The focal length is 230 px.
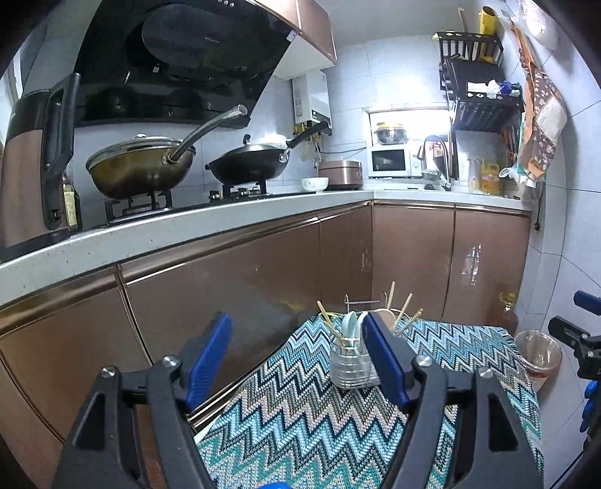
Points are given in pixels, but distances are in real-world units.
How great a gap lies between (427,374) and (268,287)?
0.476 meters

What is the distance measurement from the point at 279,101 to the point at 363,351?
1.538 m

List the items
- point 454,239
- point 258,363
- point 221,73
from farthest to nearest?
point 454,239 > point 221,73 > point 258,363

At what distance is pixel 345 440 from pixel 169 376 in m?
0.336

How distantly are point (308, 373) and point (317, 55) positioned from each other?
149.2cm

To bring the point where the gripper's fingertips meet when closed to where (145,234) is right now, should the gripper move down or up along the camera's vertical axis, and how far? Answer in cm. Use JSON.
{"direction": "up", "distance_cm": 6.2}

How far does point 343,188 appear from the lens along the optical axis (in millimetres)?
1547

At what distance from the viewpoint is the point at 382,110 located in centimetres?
145.7

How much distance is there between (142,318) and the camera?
284mm

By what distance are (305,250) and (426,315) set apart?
947 millimetres

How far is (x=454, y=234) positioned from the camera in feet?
3.154

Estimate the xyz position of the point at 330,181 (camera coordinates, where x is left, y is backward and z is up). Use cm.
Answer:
(-23.1, -154.4, 49.8)

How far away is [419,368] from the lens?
0.072m

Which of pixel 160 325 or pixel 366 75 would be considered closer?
pixel 160 325

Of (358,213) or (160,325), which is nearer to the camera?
(160,325)

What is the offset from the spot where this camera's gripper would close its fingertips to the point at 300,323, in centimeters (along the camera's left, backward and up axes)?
(-0.9, -54.1, -17.5)

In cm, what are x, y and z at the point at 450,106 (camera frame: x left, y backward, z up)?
(-111.0, -114.1, 106.2)

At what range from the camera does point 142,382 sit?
0.215 feet

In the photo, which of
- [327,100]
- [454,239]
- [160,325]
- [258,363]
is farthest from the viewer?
[327,100]

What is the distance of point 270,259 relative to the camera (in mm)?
526

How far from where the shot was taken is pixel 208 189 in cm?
99.0

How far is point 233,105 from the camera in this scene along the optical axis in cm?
89.2

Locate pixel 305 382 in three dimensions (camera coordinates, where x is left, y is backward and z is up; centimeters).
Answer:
(-1.6, -40.8, -25.7)

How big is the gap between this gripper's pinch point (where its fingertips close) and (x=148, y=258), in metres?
0.271

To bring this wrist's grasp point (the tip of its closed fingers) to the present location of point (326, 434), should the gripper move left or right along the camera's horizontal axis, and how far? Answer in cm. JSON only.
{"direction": "right", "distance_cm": 4.7}

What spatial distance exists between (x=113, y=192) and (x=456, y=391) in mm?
665
